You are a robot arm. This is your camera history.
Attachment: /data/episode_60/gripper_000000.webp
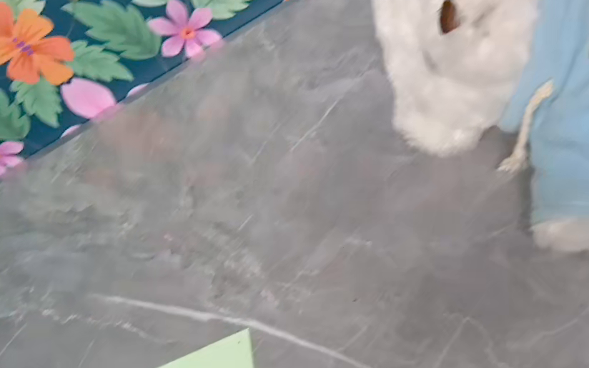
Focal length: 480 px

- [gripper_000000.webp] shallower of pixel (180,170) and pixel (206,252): pixel (206,252)
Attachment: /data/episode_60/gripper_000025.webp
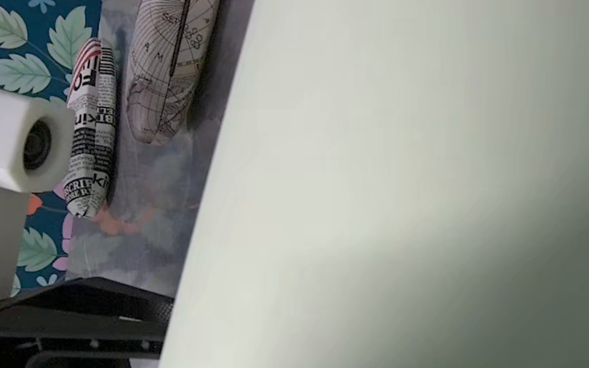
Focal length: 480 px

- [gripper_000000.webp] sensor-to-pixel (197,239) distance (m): 0.377
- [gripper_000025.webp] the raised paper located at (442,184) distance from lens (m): 0.074
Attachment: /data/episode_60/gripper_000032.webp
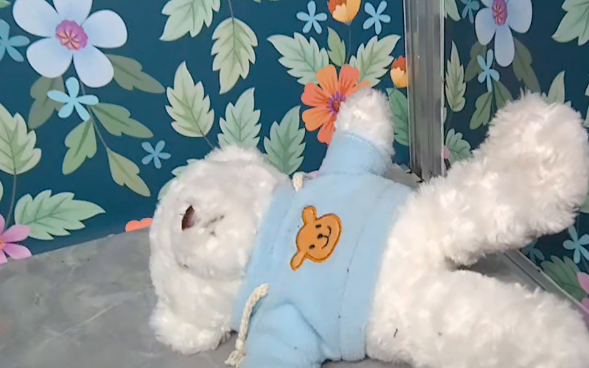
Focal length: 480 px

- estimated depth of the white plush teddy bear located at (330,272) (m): 0.290
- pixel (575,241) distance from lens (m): 0.370
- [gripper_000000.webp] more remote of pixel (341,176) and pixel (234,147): pixel (234,147)
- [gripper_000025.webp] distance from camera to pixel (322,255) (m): 0.081
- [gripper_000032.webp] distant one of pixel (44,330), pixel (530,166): pixel (44,330)
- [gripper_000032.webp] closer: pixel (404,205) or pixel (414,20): pixel (404,205)
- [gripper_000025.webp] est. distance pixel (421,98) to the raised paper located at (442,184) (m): 0.013
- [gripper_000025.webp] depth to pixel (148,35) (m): 0.292
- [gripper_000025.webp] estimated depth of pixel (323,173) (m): 0.082
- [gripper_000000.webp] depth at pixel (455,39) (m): 0.230
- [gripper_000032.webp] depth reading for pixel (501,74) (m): 0.440
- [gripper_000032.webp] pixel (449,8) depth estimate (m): 0.505
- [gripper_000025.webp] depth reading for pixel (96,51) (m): 0.506
